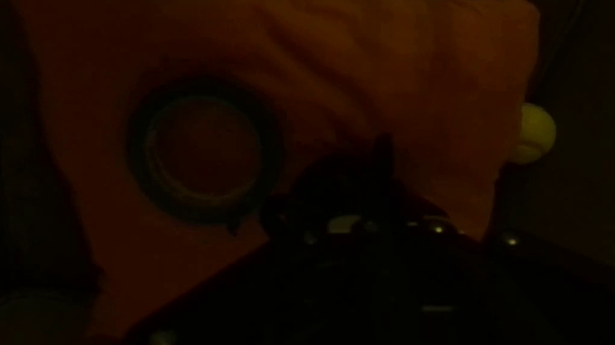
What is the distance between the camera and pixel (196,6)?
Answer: ~30.6 cm
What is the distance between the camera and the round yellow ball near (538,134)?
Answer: ~41.2 cm
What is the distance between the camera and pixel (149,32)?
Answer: ~30.4 cm
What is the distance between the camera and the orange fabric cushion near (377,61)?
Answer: ~31.1 cm
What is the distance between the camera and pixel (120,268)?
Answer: ~40.4 cm
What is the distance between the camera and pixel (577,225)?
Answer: ~41.7 cm
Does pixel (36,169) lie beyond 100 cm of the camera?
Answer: Nope
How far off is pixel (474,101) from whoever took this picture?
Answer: ~32.8 cm
